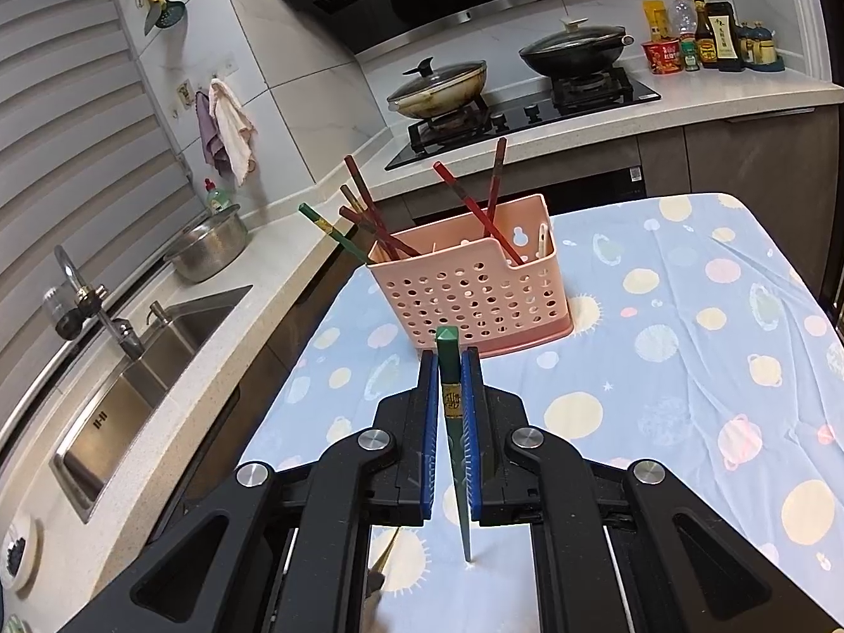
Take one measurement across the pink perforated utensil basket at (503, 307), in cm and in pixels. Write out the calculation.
Actual span ≈ 17.9 cm
Edge pixels: (393, 309), (558, 262)
Apparent span = sqrt((558 - 393)^2 + (309 - 262)^2) = 172 px
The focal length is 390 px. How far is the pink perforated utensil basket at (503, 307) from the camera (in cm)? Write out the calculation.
Distance = focal length * actual span / apparent span = 390 * 17.9 / 172 = 40.6 cm
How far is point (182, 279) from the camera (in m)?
0.99
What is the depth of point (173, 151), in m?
1.02
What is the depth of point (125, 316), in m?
0.79
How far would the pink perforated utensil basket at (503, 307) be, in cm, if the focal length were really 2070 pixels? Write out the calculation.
Distance = focal length * actual span / apparent span = 2070 * 17.9 / 172 = 215.4 cm
